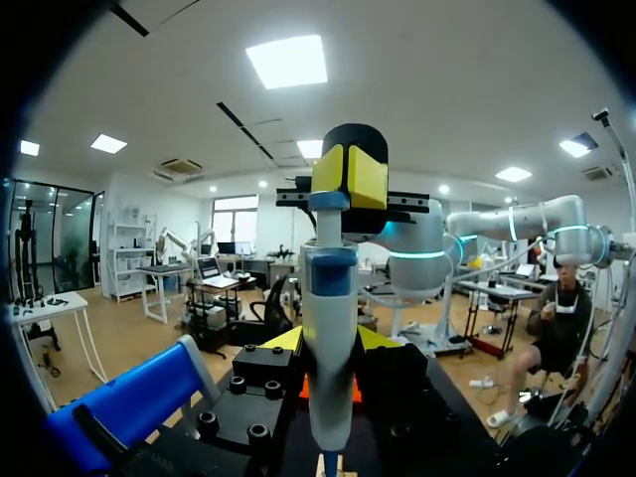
What is the distance between the camera and pixel (251,220)? I need it in feet. Answer in a sentence. Answer: In camera coordinates, pixel (251,220) has a depth of 18.0 feet.
what is distance of pixel (160,198) to the camera
I need it in feet. Answer in a sentence. Answer: Seen from the camera, pixel (160,198) lies at a depth of 12.3 feet.
Estimate how far pixel (423,130) lies from pixel (160,198) in the physical scene. I need it in feet. Answer in a sentence. Answer: Measured in 3D, the distance from pixel (160,198) to pixel (423,130) is 18.0 feet.
